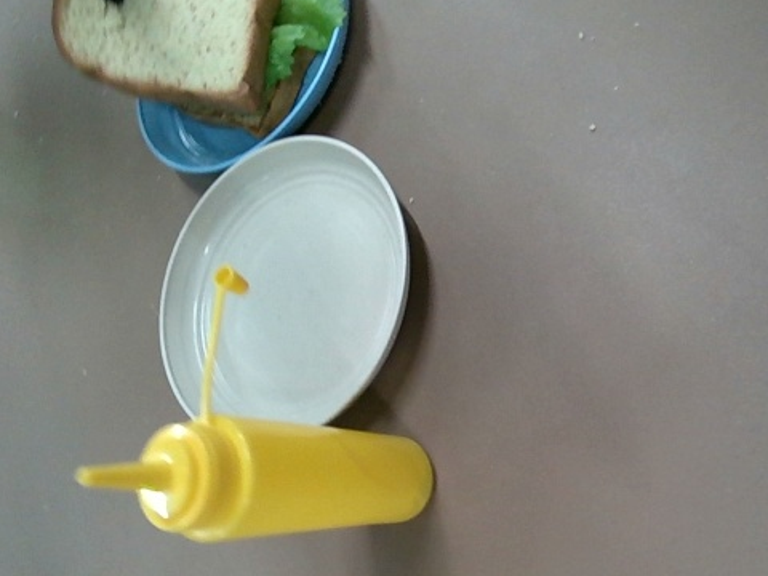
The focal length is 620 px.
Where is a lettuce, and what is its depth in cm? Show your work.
Position in the image: (311, 12)
Edge pixels: (272, 29), (326, 45)
Span in the image = √((326 − 272)² + (45 − 29)²) = 56 px
Real span ≈ 3.5 cm
Distance = focal length × real span ÷ span in the image = 620 × 3.5 ÷ 56 = 38.8 cm
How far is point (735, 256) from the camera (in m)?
0.291
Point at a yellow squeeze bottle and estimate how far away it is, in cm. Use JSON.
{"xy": [215, 476], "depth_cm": 21.7}
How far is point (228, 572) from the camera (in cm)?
39.1
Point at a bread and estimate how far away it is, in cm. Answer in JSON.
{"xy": [188, 47], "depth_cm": 41.2}
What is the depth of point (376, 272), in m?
0.372
